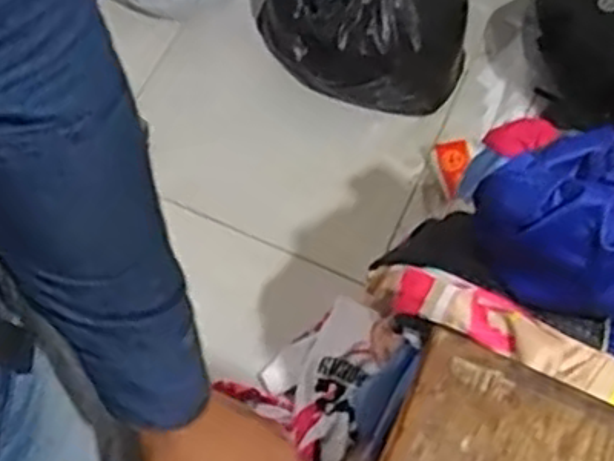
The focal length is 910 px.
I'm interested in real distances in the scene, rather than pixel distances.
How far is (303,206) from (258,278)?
160 millimetres

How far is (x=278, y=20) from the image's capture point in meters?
1.560

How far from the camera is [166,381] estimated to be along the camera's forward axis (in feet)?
1.646

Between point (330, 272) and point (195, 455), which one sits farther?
point (330, 272)

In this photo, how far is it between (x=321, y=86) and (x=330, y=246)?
318 millimetres

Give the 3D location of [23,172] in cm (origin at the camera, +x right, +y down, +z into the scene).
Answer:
(-12.3, -2.5, 39.2)

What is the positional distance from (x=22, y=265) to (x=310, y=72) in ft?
3.857

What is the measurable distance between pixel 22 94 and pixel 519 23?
1448 mm

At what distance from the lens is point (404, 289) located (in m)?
0.878

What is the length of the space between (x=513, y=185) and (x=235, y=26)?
3.298ft

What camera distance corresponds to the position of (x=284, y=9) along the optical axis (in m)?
1.522

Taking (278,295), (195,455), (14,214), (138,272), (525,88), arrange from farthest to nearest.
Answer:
1. (525,88)
2. (278,295)
3. (195,455)
4. (138,272)
5. (14,214)

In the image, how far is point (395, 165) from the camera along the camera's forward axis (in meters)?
1.544

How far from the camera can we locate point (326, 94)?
161.7cm

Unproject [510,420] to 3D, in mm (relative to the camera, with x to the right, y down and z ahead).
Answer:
(130, 121, 582)

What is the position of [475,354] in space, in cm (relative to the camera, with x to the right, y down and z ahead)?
(11.0, 8.1, 59.7)

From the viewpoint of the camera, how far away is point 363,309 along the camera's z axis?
138.7 centimetres

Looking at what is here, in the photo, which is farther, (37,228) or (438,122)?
(438,122)

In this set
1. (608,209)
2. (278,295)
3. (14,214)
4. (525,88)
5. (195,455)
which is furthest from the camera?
(525,88)

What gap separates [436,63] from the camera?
4.920 ft

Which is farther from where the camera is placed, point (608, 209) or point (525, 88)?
point (525, 88)

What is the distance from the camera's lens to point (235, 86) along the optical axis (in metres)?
1.624

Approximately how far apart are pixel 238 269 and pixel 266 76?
403 millimetres
